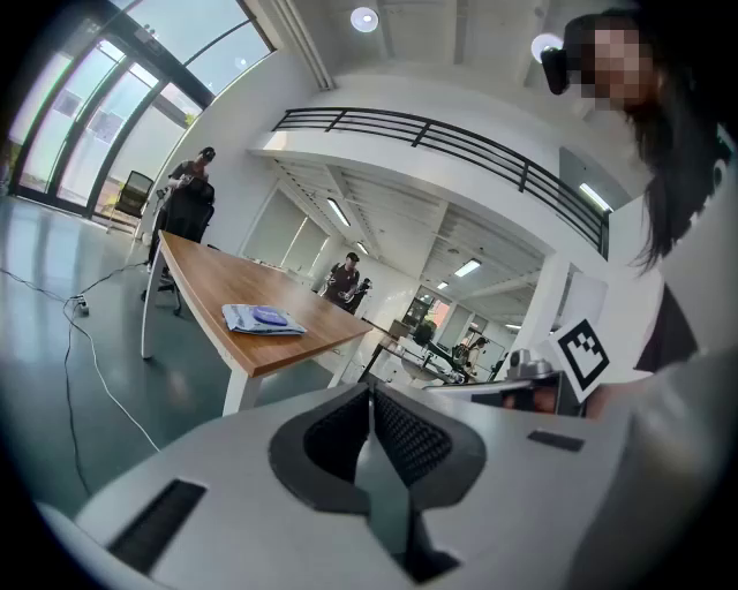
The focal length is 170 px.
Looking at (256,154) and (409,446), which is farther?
(256,154)

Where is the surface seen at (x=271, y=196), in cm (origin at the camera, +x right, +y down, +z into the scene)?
(-232.7, -231.7, 340.5)

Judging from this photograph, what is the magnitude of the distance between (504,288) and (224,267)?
4402mm

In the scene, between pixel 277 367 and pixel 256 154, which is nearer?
pixel 277 367

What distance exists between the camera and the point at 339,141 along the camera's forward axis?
1876 millimetres

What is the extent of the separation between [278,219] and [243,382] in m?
4.813

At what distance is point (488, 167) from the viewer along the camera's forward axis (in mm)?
1612

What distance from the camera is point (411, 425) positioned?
72 millimetres

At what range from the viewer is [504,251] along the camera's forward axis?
241.4 centimetres

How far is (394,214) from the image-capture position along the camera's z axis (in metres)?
3.174

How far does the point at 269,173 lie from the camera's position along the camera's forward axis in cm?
304.8

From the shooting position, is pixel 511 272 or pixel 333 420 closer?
pixel 333 420

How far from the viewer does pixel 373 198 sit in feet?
9.878

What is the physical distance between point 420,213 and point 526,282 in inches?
91.42

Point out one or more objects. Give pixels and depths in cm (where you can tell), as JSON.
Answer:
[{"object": "standing person", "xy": [344, 281]}, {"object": "green floor", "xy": [104, 369]}, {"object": "wet wipes pack", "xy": [264, 319], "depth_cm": 39.2}, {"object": "wooden table", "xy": [197, 267]}]

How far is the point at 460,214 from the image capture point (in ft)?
7.393

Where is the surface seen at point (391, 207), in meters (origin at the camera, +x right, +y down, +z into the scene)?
(0.372, -1.636, 3.024)

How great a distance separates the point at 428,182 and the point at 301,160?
253.9 centimetres
